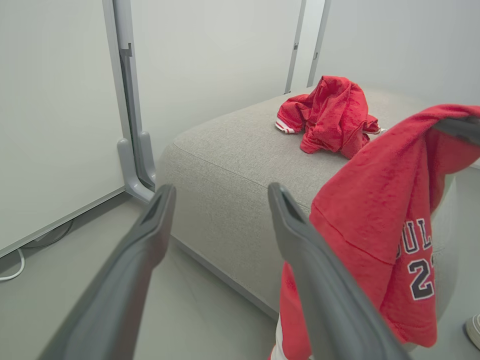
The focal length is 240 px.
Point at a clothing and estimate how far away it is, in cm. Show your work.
Position in the image: (330, 111)
Endpoints: (300, 146), (361, 89)
Size in the image = √((361 - 300)² + (146 - 89)²) = 83 px
True size ≈ 14.3 cm
Distance = focal length · true size / size in the image = 240 · 14.3 / 83 = 41.3 cm
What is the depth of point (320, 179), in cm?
38.9
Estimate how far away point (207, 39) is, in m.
0.87
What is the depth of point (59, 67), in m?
0.54
